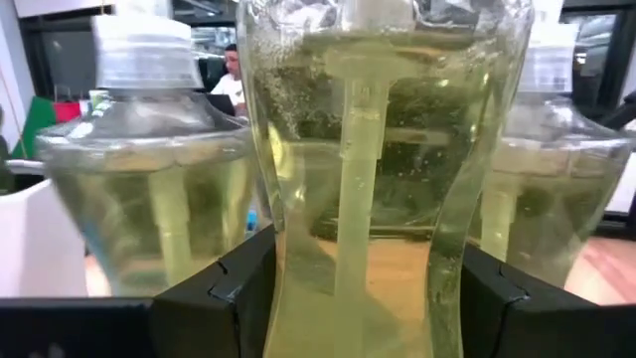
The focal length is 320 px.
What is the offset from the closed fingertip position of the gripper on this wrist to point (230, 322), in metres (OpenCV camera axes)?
(-0.027, 0.006, -0.051)

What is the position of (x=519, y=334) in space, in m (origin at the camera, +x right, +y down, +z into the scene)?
(0.037, 0.028, 0.059)

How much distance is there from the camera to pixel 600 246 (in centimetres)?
45.4

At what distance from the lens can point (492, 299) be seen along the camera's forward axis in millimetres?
66

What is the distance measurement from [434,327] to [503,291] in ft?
0.078

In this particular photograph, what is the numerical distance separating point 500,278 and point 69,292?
33.2 centimetres

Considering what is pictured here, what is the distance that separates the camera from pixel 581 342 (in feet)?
0.154

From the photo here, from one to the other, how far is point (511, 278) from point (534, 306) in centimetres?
1.1

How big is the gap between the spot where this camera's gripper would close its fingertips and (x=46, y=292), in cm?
27.3

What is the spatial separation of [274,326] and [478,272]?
5.1cm

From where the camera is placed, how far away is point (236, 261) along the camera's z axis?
0.246 ft

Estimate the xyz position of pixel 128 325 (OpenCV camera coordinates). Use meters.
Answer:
(-0.021, 0.016, 0.035)

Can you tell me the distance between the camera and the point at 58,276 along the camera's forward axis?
10.13 inches

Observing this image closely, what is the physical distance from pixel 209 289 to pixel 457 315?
0.059m

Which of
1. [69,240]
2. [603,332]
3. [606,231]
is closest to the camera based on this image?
[603,332]

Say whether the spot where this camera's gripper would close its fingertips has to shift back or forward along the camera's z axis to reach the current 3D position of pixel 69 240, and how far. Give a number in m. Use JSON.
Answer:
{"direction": "forward", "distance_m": 0.155}

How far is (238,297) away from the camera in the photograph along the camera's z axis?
0.202 feet

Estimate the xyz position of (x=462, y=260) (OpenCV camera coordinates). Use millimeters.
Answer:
(35, 19, 79)

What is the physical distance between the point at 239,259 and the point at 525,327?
2.35 inches

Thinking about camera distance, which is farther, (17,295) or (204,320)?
(17,295)

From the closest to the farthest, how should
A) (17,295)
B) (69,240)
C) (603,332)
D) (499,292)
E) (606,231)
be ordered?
1. (603,332)
2. (499,292)
3. (17,295)
4. (69,240)
5. (606,231)

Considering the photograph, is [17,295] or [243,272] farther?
[17,295]

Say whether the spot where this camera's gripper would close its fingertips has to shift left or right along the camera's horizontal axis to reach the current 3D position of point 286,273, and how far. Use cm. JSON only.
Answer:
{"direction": "left", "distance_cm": 1.9}

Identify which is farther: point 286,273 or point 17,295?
point 17,295

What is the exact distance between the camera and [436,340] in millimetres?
81

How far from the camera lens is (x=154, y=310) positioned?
3.6cm

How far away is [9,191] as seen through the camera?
9.78 inches
